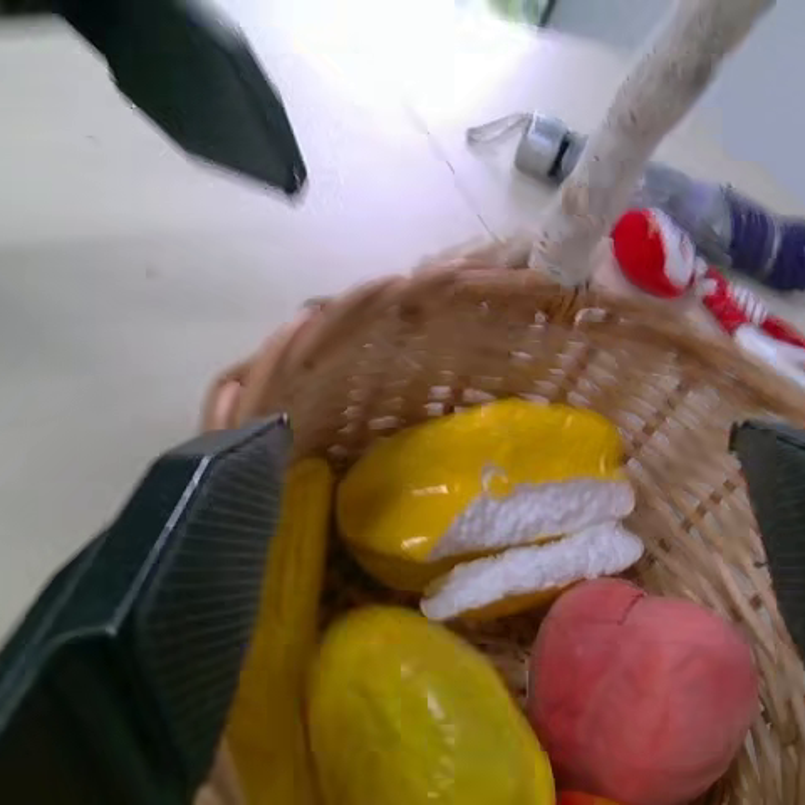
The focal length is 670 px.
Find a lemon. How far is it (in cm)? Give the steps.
Location: (415, 720)
Edge pixels: (309, 706), (515, 706)
Size in the image = 515 − 309 = 206 px
Actual size ≈ 4.9 cm
Depth = focal length × actual size ÷ size in the image = 670 × 4.9 ÷ 206 = 15.9 cm
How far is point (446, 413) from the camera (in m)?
0.23
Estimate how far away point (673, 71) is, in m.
0.15
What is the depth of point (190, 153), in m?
0.14
